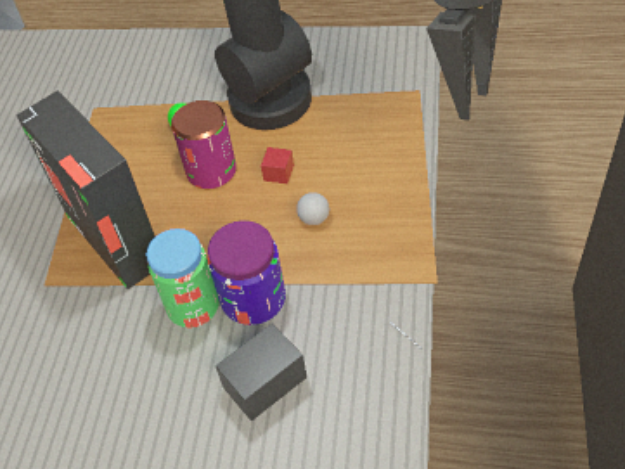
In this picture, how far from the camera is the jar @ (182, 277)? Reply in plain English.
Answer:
Its depth is about 0.903 m.
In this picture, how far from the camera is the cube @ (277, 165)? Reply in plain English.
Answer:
Its depth is about 1.089 m.
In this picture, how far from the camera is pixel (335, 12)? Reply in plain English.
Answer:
Its depth is about 2.486 m.
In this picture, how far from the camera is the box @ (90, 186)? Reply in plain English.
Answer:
Its depth is about 0.867 m.
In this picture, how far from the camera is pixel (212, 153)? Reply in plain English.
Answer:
Its depth is about 1.059 m.
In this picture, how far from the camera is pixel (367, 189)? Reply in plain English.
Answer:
Its depth is about 1.098 m.
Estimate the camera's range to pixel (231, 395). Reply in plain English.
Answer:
It's 0.923 m away.
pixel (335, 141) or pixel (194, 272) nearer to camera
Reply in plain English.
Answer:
Closer: pixel (194, 272)
